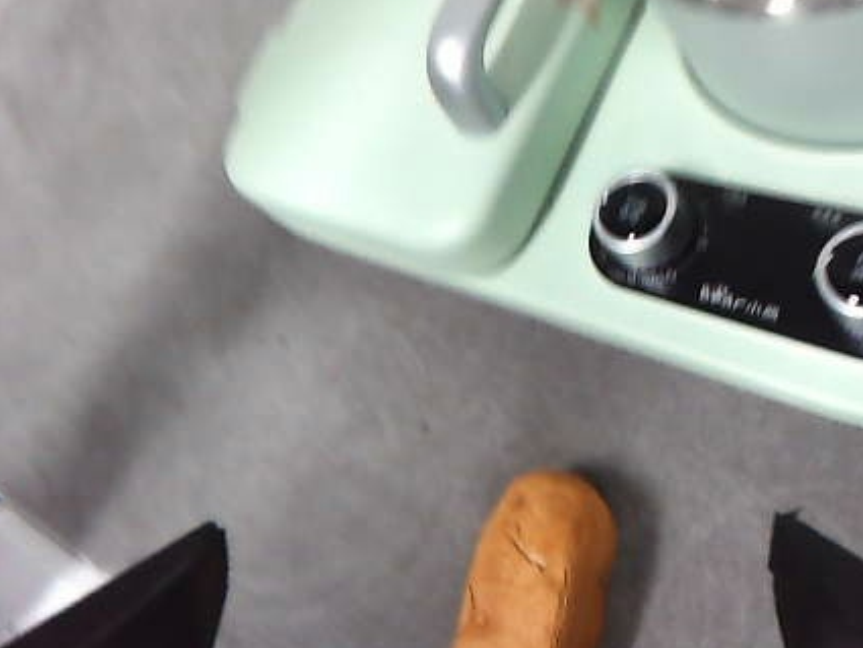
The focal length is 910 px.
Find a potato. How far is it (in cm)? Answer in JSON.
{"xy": [528, 628], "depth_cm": 33.0}
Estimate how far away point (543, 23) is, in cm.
36.2
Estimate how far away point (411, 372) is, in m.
0.453
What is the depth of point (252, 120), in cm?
43.6
